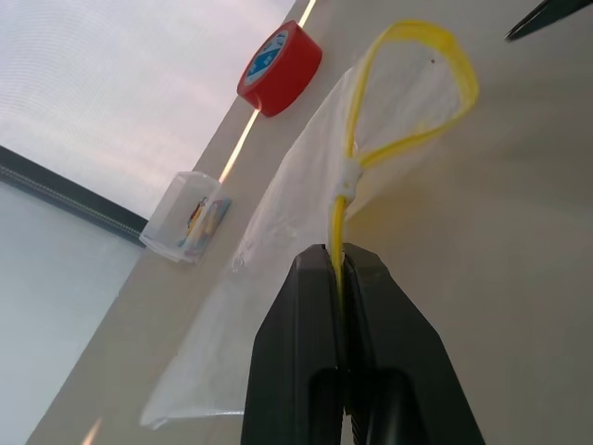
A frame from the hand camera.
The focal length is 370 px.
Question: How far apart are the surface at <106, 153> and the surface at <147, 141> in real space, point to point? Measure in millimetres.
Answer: 89 mm.

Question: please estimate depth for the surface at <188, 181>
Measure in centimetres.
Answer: 51.5 cm.

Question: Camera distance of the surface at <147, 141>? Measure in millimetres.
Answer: 805 mm.

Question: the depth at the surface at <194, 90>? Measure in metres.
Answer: 0.824 m.

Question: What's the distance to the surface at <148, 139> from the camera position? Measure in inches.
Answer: 31.7 in.

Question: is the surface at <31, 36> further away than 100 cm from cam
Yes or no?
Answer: No.

